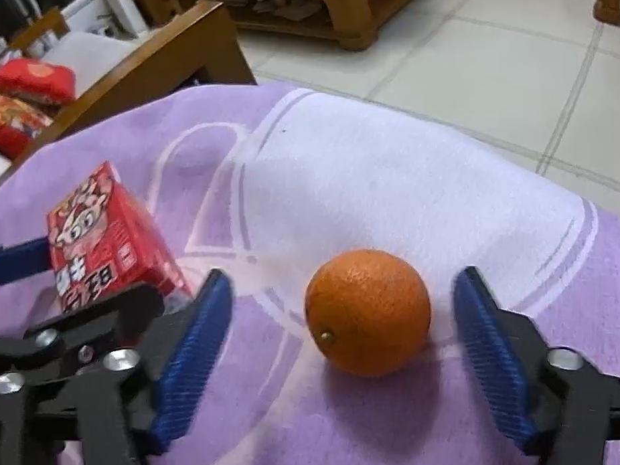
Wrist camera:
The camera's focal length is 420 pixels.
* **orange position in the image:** (x=368, y=312)
